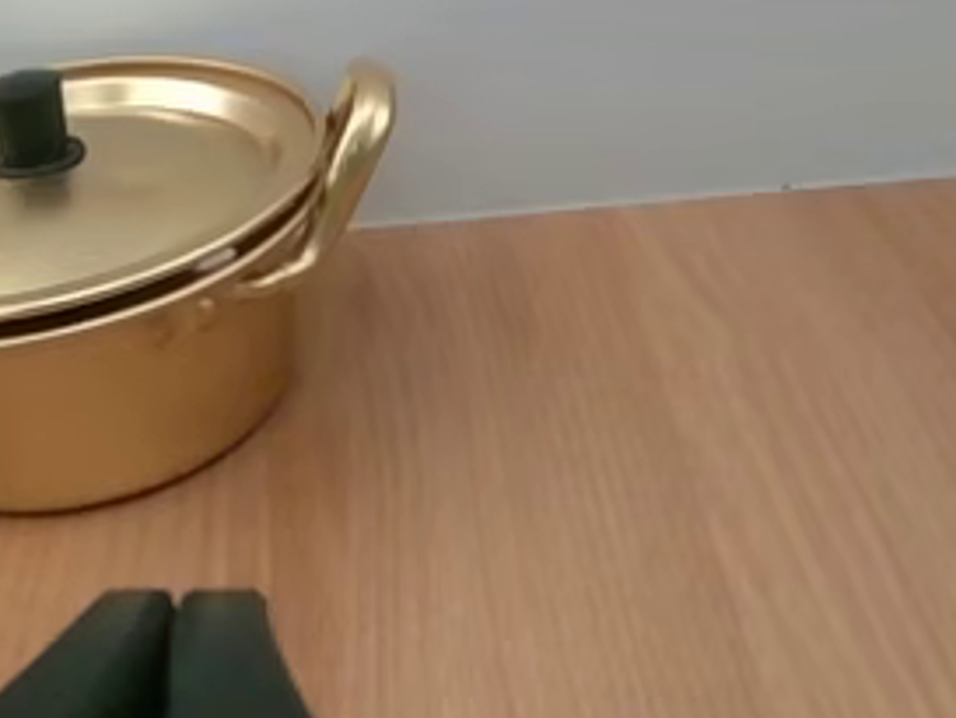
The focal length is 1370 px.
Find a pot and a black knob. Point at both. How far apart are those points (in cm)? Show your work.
Pot: at (50, 306), depth: about 32.0 cm
Black knob: at (19, 103), depth: about 35.9 cm
Offset in the image plane: about 5.6 cm
Depth offset = 35.9 - 32.0 = 3.9 cm
Total distance = sqrt(offset in the image plane^2 + depth offset^2) = sqrt(5.6^2 + 3.9^2) = 6.8 cm
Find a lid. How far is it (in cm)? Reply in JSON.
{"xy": [36, 190], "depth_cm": 36.4}
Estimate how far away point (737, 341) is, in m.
0.404
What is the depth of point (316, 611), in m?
0.328
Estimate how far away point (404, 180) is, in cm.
48.8
